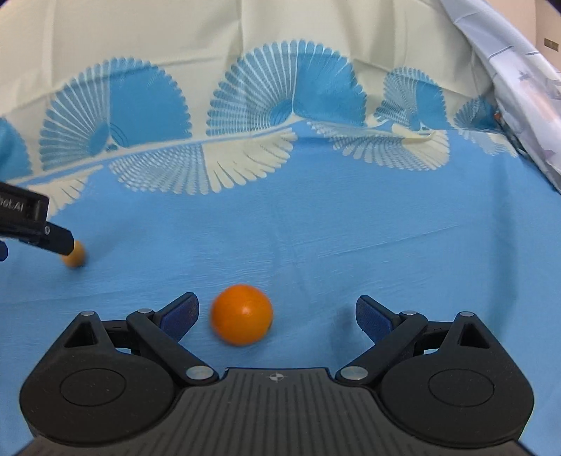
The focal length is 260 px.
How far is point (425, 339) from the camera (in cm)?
7.8
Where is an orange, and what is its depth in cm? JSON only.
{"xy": [242, 310], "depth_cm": 13.9}
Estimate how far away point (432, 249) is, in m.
0.203
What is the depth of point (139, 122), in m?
0.326
